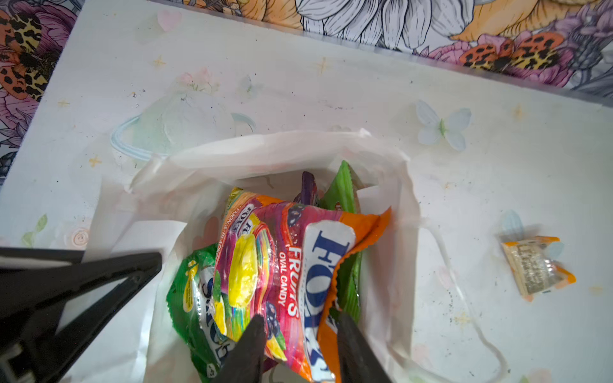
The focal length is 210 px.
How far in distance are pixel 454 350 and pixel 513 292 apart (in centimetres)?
13.6

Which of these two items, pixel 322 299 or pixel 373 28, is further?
pixel 373 28

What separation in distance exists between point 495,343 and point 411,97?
417mm

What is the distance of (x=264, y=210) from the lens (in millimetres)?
176

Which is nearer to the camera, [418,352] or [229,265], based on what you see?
[229,265]

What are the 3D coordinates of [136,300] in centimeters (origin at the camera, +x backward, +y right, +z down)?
(-14.3, -10.9, 6.1)

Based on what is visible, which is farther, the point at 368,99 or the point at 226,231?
the point at 368,99

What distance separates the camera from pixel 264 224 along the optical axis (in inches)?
6.62

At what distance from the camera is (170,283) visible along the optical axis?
0.168 m

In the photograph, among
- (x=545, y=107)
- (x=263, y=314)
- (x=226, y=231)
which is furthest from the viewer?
(x=545, y=107)

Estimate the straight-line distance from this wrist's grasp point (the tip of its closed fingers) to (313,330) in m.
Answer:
0.038

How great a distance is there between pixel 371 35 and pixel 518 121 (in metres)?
0.315

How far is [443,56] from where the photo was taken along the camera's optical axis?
430 mm

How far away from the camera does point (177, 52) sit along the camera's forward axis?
433 mm

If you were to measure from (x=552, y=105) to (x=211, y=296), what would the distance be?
0.640 meters

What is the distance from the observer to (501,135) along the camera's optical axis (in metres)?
0.397

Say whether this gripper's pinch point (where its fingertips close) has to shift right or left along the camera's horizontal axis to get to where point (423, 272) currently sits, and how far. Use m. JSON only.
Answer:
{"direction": "right", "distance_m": 0.209}

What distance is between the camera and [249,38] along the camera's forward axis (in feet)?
1.428

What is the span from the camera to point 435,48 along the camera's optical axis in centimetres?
42.0

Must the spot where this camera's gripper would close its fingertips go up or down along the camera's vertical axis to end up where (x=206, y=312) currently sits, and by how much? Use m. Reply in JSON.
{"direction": "down", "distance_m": 0.037}

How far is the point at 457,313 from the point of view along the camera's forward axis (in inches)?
13.91

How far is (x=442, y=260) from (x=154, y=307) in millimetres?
407

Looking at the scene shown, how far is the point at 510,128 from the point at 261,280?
1.695 ft

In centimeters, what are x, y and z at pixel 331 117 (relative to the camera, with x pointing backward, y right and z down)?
(-40.7, 6.0, -15.0)

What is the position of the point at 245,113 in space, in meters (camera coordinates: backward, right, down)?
(-0.411, -0.106, -0.159)

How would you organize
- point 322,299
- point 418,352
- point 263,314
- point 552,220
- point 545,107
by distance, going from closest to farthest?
point 322,299 → point 263,314 → point 418,352 → point 552,220 → point 545,107

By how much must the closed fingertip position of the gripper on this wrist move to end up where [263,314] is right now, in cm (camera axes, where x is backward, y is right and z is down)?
(-5.6, -2.4, 2.3)
